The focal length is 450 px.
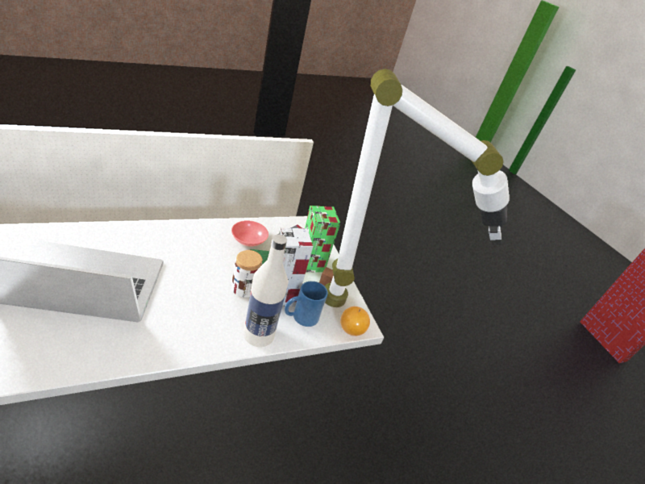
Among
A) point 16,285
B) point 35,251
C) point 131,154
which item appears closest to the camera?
point 16,285

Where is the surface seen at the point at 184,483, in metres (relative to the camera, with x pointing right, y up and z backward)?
(-0.433, -0.757, -1.404)

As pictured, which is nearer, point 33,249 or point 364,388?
point 33,249

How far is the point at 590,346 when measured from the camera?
7.717 feet

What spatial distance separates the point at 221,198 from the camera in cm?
158.5

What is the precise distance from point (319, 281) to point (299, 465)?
0.709 meters

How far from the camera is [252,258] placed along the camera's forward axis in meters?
1.121

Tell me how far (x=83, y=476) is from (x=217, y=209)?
93.1cm

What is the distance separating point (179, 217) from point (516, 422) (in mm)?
1587

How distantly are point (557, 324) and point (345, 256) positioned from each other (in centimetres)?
183.7

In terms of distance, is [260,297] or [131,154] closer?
[260,297]

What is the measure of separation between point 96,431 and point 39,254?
2.267 ft

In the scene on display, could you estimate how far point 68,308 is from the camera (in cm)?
98.9

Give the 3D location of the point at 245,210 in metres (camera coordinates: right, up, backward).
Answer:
(-0.285, 0.115, -1.659)

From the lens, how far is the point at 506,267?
8.991 ft

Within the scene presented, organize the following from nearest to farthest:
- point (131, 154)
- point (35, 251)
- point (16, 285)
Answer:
1. point (16, 285)
2. point (35, 251)
3. point (131, 154)

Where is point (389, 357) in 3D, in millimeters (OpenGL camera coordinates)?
(298, -512, -1984)

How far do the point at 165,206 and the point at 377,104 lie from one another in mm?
934

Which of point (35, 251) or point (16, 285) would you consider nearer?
point (16, 285)

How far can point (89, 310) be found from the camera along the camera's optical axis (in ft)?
3.262

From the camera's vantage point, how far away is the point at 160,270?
3.794 feet

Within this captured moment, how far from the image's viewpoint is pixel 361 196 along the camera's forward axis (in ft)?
3.283

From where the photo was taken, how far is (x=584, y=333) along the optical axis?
7.945ft
